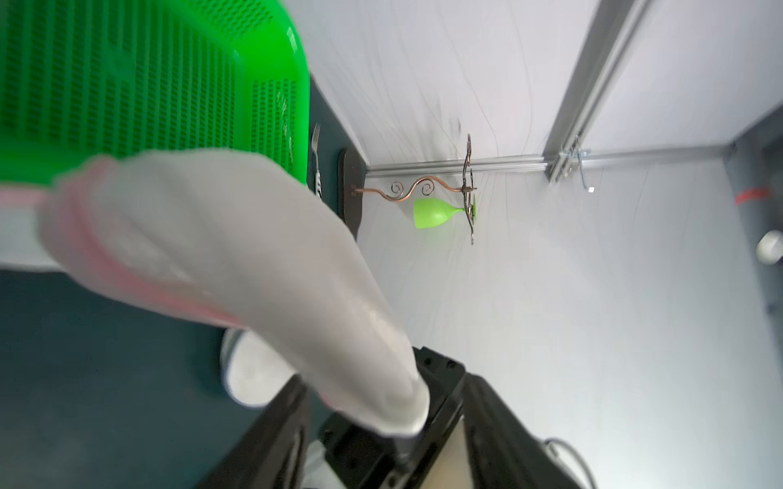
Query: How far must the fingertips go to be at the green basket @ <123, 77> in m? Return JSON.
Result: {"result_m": 0.371}
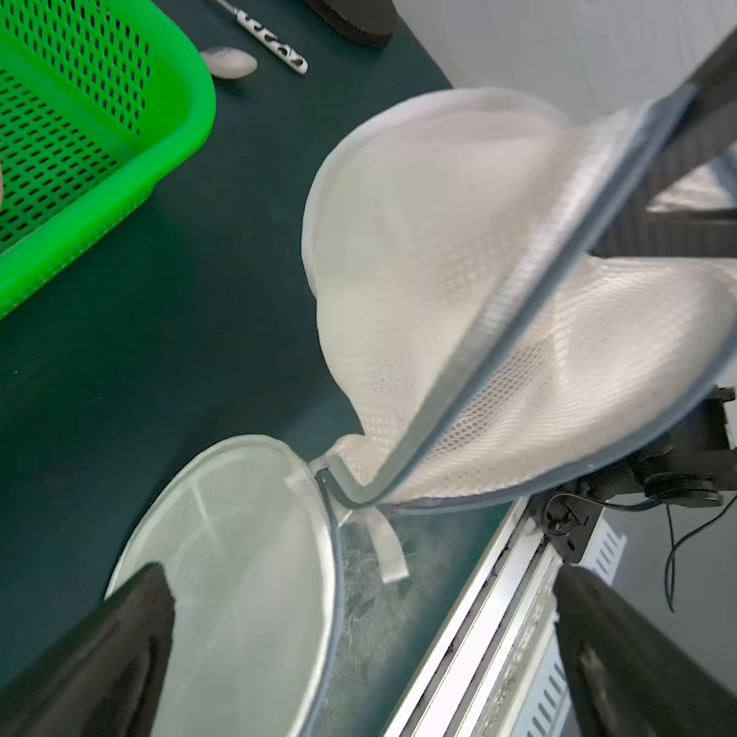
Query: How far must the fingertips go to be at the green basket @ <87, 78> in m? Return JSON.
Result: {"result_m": 0.375}
